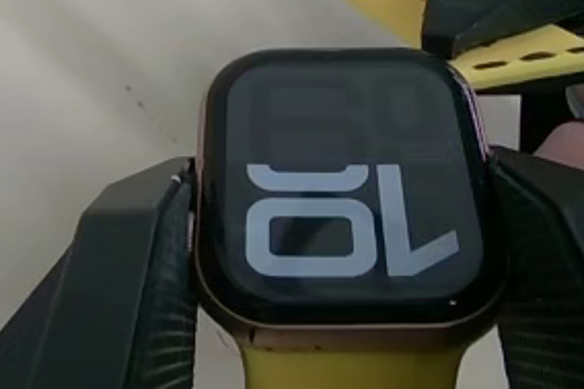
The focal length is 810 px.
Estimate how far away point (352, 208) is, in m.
0.090
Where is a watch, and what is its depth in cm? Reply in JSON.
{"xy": [346, 223], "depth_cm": 8.9}
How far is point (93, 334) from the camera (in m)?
0.065
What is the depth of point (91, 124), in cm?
18.8
